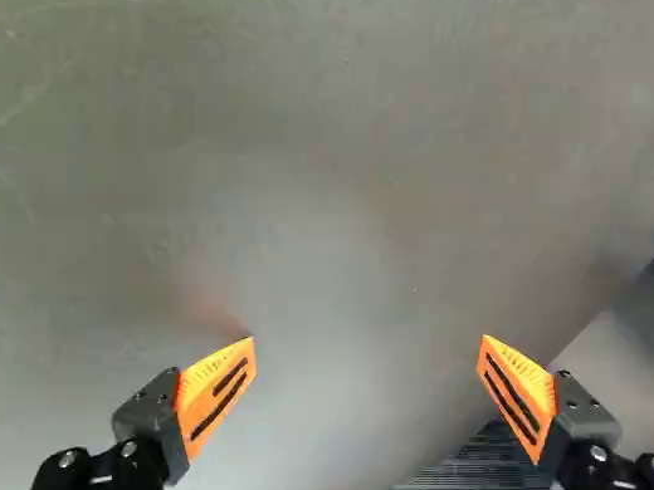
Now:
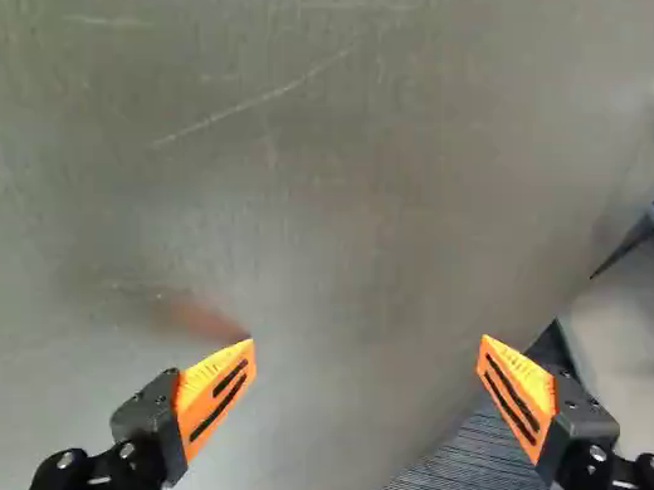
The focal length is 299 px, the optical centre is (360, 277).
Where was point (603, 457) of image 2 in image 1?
on the gripper
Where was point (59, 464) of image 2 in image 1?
on the gripper
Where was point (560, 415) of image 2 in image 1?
on the gripper
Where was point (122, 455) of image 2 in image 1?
on the gripper
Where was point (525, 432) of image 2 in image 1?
on the gripper
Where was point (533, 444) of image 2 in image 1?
on the gripper
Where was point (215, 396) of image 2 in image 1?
on the gripper
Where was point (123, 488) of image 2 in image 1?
on the gripper
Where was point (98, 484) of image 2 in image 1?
on the gripper
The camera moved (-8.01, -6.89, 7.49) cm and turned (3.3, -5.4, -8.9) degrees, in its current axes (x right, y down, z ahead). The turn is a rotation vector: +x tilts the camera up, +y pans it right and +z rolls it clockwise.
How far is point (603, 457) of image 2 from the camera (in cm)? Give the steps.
In image 1: it moves with the camera, so can't triangulate
Depth by eye: about 10.2 cm
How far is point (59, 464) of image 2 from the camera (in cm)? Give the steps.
In image 1: it moves with the camera, so can't triangulate
Depth by eye: about 9.5 cm
